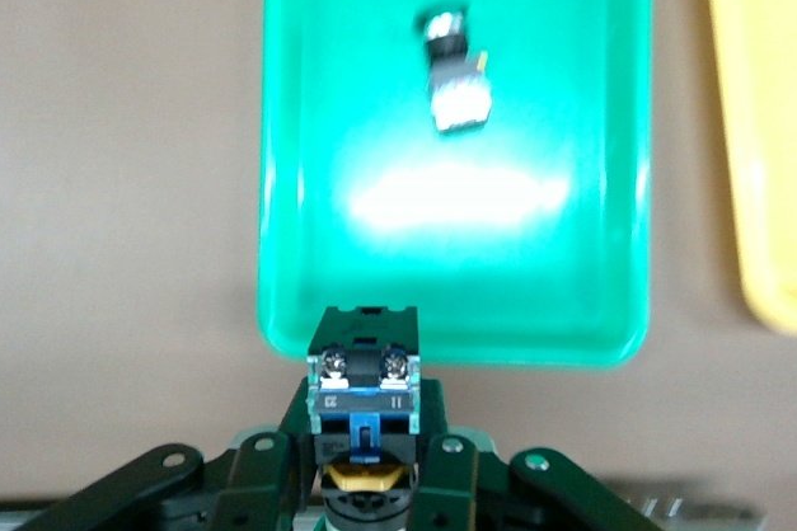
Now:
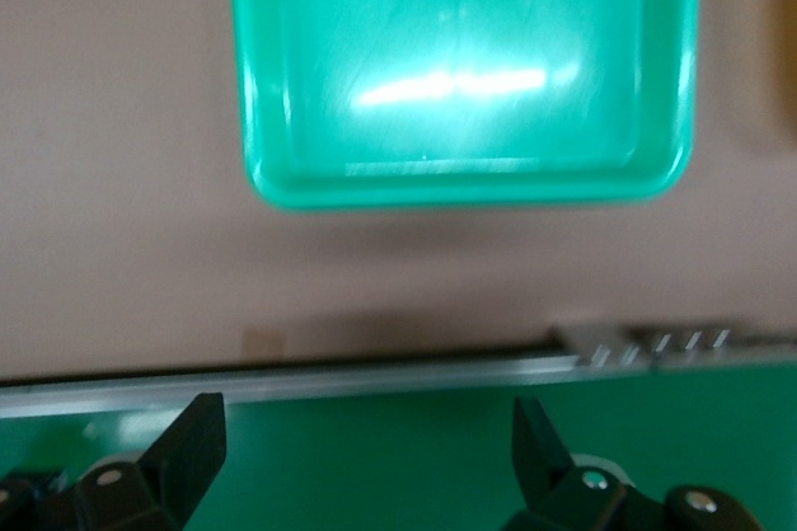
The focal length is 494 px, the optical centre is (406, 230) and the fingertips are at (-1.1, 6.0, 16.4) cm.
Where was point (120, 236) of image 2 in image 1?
[139, 370]
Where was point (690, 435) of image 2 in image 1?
out of view
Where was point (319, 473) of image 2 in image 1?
out of view
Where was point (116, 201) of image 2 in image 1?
[139, 337]
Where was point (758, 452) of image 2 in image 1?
out of view
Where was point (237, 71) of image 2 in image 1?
[258, 229]
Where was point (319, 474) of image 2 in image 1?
out of view
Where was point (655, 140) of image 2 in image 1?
[617, 311]
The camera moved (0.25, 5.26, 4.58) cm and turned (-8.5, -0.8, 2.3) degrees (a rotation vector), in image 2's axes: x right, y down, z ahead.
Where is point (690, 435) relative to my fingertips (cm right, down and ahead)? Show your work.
Same point in image 1: out of view, so can't triangulate
Estimated depth ≈ 24.7 cm
Right of the camera ≈ 14.4 cm
Down from the camera ≈ 10.4 cm
From the fingertips = (right, down, depth) − fingertips = (14.4, 10.4, 24.7) − (-1.1, 6.0, 16.4) = (15.5, 4.4, 8.3) cm
Between the fingers? no
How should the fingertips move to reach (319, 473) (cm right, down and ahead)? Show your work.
Same point in image 1: out of view, so can't triangulate
Estimated depth ≈ 26.3 cm
Right of the camera = (x − centre x) × depth / focal length = (319 − 406) × 26.3 / 494 = -4.6 cm
Down from the camera = (y − centre y) × depth / focal length = (473 − 230) × 26.3 / 494 = 12.9 cm
From the fingertips = (right, down, depth) − fingertips = (-4.6, 12.9, 26.3) − (-1.1, 6.0, 16.4) = (-3.5, 6.9, 9.9) cm
Between the fingers? no
